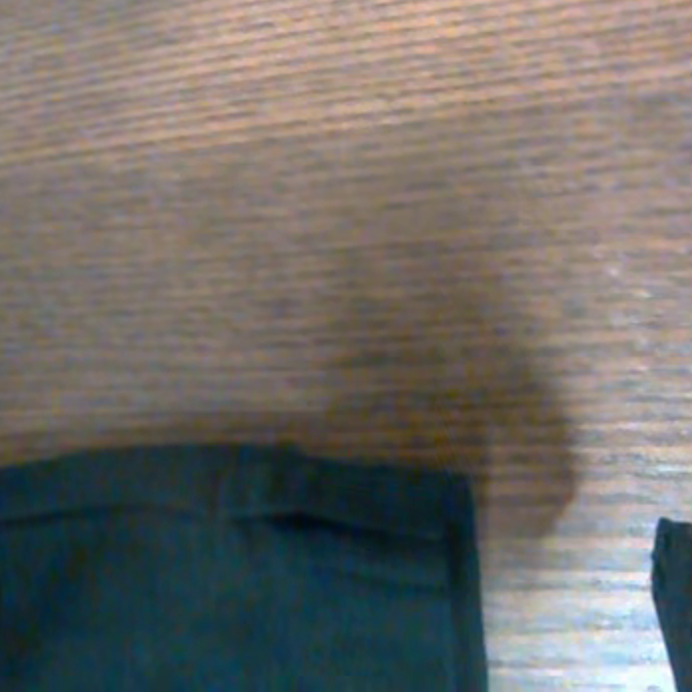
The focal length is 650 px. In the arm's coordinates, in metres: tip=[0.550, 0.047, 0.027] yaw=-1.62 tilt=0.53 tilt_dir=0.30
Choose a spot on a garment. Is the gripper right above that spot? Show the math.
Garment: at (208, 565)
Where the gripper would land: (333, 521)
Error right in the picture ≈ -0.026 m
Error up in the picture ≈ -0.010 m
Picture right, in the arm's axes = (cos(yaw), sin(yaw)) = (cos(-1.62), sin(-1.62)) = (-0.049, -0.999)
Picture up, in the arm's axes = (-sin(yaw), cos(yaw)) = (0.999, -0.049)
Move = error right × picture right + error up × picture up = -0.026 × (-0.049, -0.999) + (-0.010) × (0.999, -0.049) = (-0.009, 0.026) m
New position = tip + move = (0.550, 0.047) + (-0.009, 0.026) = (0.541, 0.073) m
Length of the move = √((-0.009)² + 0.026²) = 0.028 m
Lined up (within 0.02 m)? 0.028 ≥ 0.02, so no
